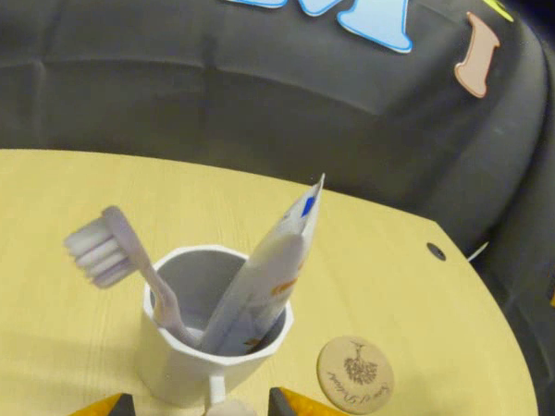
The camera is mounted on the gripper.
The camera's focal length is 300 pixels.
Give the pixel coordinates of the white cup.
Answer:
194,357
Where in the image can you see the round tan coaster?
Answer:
354,374
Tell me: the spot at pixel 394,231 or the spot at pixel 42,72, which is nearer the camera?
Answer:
the spot at pixel 42,72
